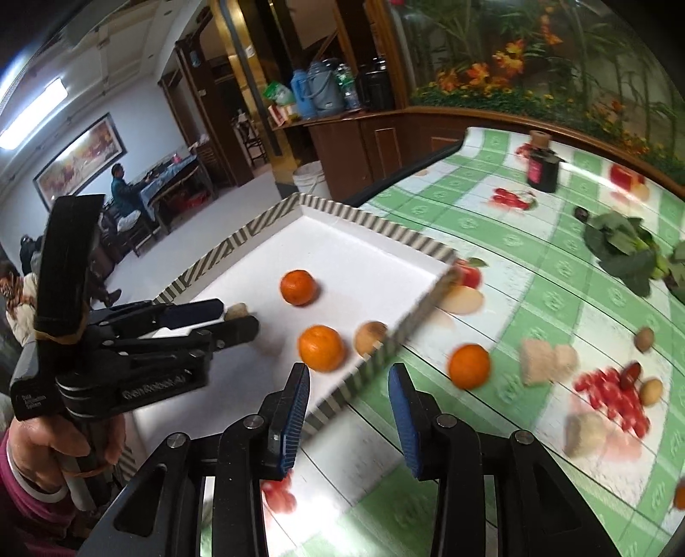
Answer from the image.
Prompt: What is the 3D position of the tangerine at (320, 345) relative to the camera, given as x, y, z in inches with axes x right, y up, z backward?
Response: (-0.6, -1.1, -6.9)

